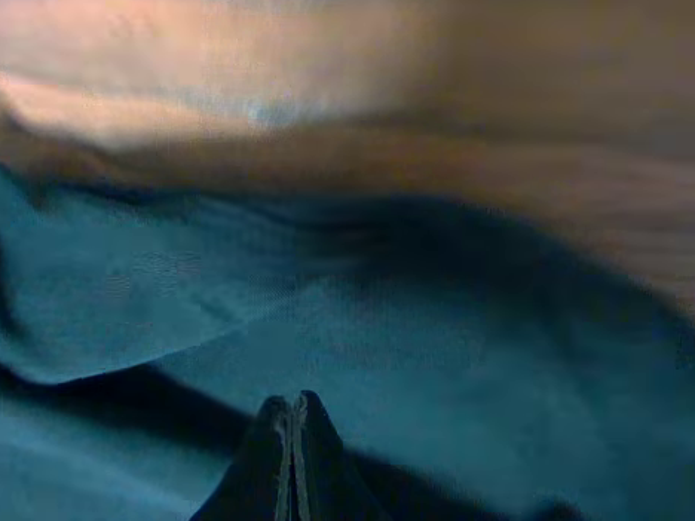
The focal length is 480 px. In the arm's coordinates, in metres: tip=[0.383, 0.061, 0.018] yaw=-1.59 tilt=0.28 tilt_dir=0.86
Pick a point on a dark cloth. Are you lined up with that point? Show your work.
Dark cloth: pixel (69, 328)
Going straight down, the gripper lands at: (316, 361)
Gap right in the picture ~ -0.071 m
Gap up in the picture ~ 0.003 m
Picture right, in the arm's axes = (cos(yaw), sin(yaw)) = (cos(-1.59), sin(-1.59)) = (-0.019, -1.000)
Picture up, in the arm's axes = (-sin(yaw), cos(yaw)) = (1.000, -0.019)
Move = gap right * picture right + gap up * picture up = -0.071 * (-0.019, -1.000) + 0.003 * (1.000, -0.019) = (0.004, 0.071) m
New position = tip + move = (0.383, 0.061) + (0.004, 0.071) = (0.387, 0.132) m
Distance to move = sqrt(0.004**2 + 0.071**2) = 0.071 m
Lined up (within 0.02 m)? 0.071 >= 0.02, so no
